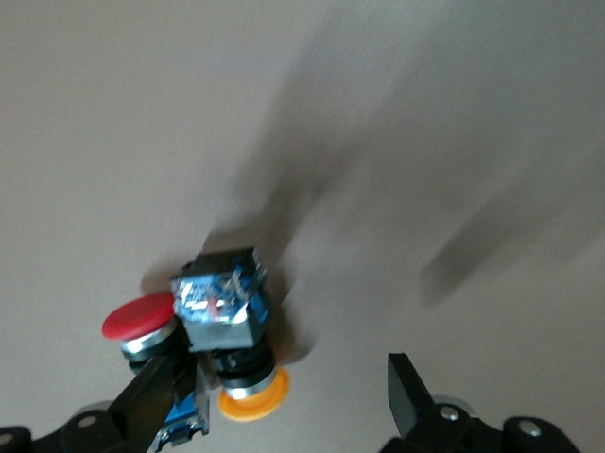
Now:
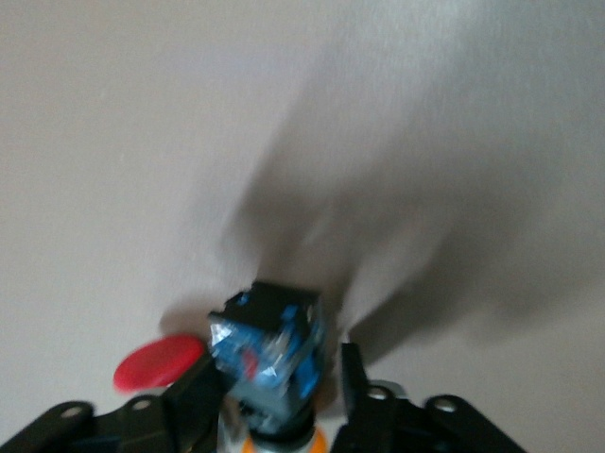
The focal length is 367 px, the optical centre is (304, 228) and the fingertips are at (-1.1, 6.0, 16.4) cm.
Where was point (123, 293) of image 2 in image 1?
[106, 259]
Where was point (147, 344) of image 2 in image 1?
[130, 302]
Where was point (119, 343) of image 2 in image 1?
[104, 304]
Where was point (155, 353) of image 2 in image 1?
[136, 309]
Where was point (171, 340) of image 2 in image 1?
[149, 296]
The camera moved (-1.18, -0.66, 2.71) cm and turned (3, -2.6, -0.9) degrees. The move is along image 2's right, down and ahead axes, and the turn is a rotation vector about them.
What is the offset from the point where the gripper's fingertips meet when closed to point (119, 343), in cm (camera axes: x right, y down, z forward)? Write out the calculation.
Same point in image 1: (104, 304)
Lens distortion: small
Without the rotation = (104, 304) rotated by (-3, 2.6, 0.9) degrees = (122, 319)
Parallax in y = 319 - 343 = -24 px
Pixels from centre = 319 - 228 = 91 px
Depth = (focal length * move down - pixels from centre * move ahead) / parallax = (367 * (-0.66) - 91 * 2.71) / (-24) = (-242.22 - 246.61) / (-24) = -488.83 / (-24) = 20.4 cm
Right of the camera: about -10.4 cm
Down from the camera: about 6.5 cm
From the fingertips = (right, down, depth) - fingertips = (-10.4, 6.5, 20.4) - (-1.1, 6.0, 16.4) = (-9.3, 0.5, 4.0) cm
Between the fingers? no
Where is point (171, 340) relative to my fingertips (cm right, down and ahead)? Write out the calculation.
Same point in image 1: (149, 296)
Lens distortion: small
Without the rotation = (149, 296) rotated by (-3, 2.6, 0.9) degrees = (166, 312)
Parallax in y = 312 - 340 = -28 px
Pixels from centre = 312 - 228 = 84 px
Depth = (focal length * move down - pixels from centre * move ahead) / parallax = (367 * (-0.66) - 84 * 2.71) / (-28) = (-242.22 - 227.64) / (-28) = -469.86 / (-28) = 16.8 cm
Right of the camera = (x - centre x) * depth / focal length = (171 - 304) * 16.8 / 367 = -6.1 cm
Down from the camera = (y - centre y) * depth / focal length = (340 - 228) * 16.8 / 367 = 5.1 cm
From the fingertips = (right, down, depth) - fingertips = (-6.1, 5.1, 16.8) - (-1.1, 6.0, 16.4) = (-5.0, -0.9, 0.4) cm
Between the fingers? no
